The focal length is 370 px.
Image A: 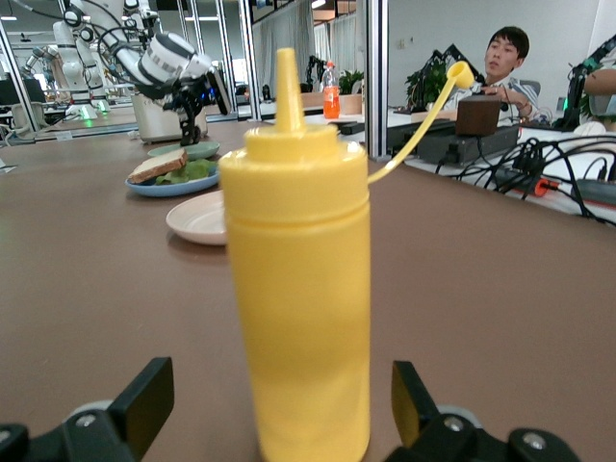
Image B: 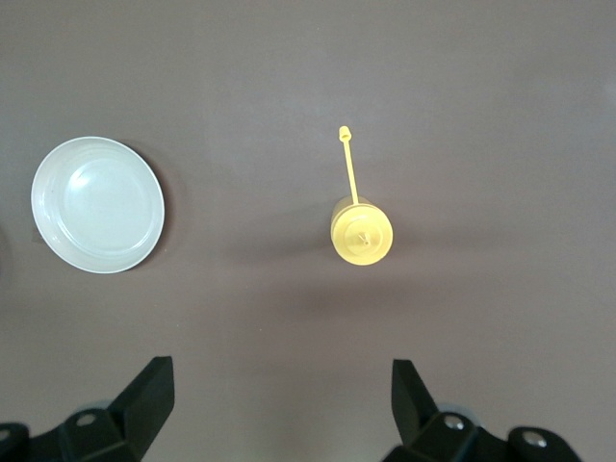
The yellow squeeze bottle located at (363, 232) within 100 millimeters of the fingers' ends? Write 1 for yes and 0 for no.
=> 0
